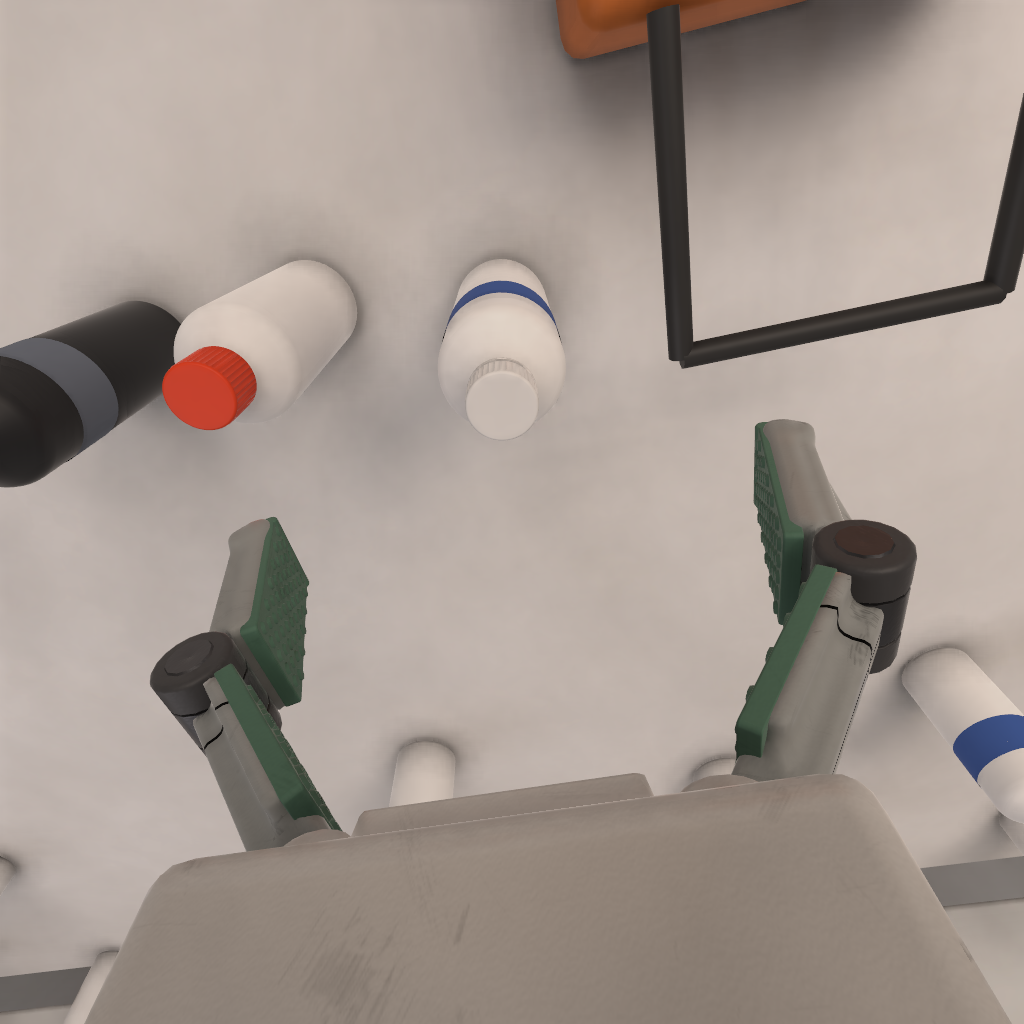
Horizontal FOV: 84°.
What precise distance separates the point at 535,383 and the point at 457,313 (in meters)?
0.063

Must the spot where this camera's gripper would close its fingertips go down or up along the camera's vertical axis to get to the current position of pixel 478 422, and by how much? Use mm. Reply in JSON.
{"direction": "up", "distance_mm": 34}

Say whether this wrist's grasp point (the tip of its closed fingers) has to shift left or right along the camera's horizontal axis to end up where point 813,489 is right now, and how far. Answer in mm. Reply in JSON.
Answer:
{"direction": "right", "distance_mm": 61}

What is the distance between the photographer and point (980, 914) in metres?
0.704

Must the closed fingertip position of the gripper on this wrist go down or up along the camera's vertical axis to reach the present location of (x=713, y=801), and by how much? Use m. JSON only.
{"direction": "down", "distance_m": 0.028}

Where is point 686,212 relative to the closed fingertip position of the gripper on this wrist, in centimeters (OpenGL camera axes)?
(7.2, 12.5, -8.0)

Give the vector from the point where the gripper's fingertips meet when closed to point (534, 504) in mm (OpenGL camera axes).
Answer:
(16, 5, -276)

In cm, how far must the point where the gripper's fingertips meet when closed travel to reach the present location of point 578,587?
33.0

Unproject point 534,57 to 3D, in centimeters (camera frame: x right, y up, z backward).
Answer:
(1.2, 23.3, -29.2)

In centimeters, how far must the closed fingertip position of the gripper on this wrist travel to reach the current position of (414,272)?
24.4

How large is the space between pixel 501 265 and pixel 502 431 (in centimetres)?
14.7

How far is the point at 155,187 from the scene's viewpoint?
320 millimetres

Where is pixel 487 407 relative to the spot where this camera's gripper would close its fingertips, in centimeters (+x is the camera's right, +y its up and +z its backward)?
(-1.0, 3.9, -5.4)

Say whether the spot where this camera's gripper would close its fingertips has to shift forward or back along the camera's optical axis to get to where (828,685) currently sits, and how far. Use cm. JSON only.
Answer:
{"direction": "back", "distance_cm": 7.2}

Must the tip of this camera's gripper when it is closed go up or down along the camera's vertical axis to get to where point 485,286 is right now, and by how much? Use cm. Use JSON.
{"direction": "up", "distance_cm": 10.6}

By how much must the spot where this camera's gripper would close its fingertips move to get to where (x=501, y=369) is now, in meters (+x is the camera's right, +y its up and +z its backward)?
(-0.005, 0.051, -0.048)

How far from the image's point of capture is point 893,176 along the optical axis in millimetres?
323

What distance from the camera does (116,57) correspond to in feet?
0.950

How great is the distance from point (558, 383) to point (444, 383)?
0.049m

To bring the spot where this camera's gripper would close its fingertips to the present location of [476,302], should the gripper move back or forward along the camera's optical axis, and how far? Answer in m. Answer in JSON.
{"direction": "forward", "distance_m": 0.089}
